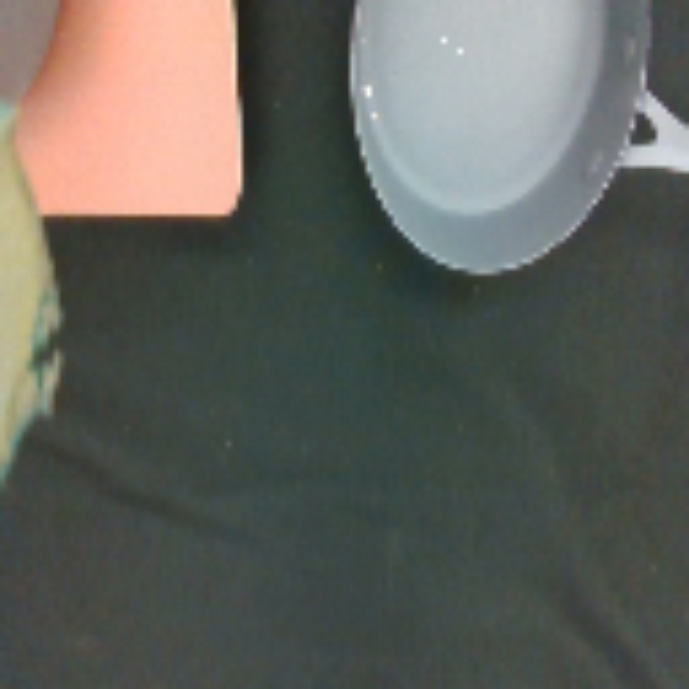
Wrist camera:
Q: Find a salmon-pink slab. Give the pixel, then the depth in centimetres.
A: (137, 110), 26.1 cm
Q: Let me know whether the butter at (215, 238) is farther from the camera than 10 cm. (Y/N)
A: Not found.
